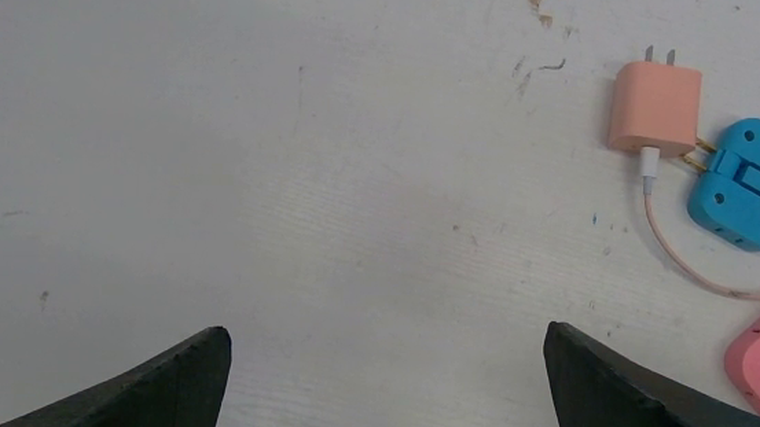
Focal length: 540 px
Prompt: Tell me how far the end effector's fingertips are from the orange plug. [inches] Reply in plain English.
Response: About 8.2 inches.

